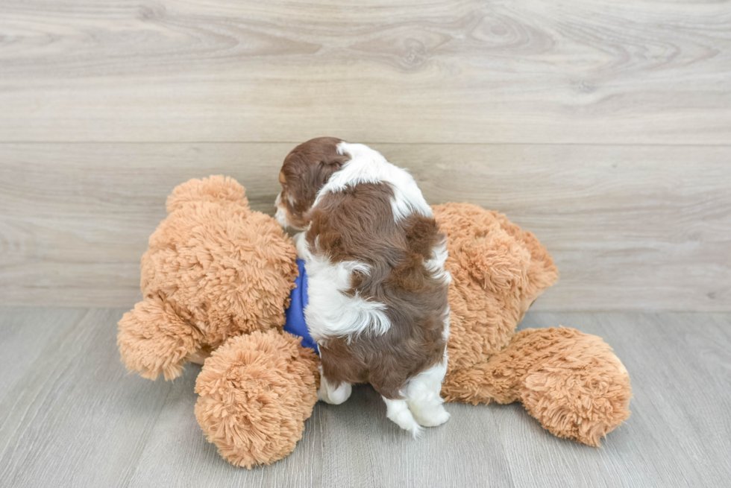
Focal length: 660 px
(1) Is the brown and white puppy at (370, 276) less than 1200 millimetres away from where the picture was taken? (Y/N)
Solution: Y
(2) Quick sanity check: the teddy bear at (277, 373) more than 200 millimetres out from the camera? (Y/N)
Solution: Y
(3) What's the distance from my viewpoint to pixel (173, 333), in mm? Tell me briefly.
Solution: Somewhere near 580 millimetres.
